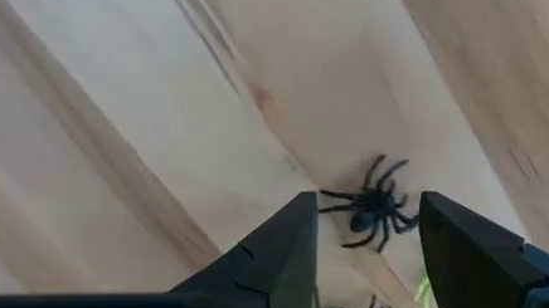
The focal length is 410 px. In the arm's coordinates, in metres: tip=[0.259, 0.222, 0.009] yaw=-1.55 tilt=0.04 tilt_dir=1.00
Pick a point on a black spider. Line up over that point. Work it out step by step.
Black spider: pixel (374, 206)
Going straight down, the gripper lands at: (372, 178)
Error right in the image ≈ 0.002 m
Error up in the image ≈ -0.009 m
Image right, in the arm's axes = (cos(yaw), sin(yaw)) = (cos(-1.55), sin(-1.55)) = (0.021, -1.000)
Image up, in the arm's axes = (-sin(yaw), cos(yaw)) = (1.000, 0.021)
Move = error right × image right + error up × image up = 0.002 × (0.021, -1.000) + (-0.009) × (1.000, 0.021) = (-0.009, -0.002) m
New position = tip + move = (0.259, 0.222) + (-0.009, -0.002) = (0.250, 0.220) m
Length of the move = √((-0.009)² + (-0.002)²) = 0.009 m
Lined up before moving (within 0.02 m)? 0.009 < 0.02, so yes
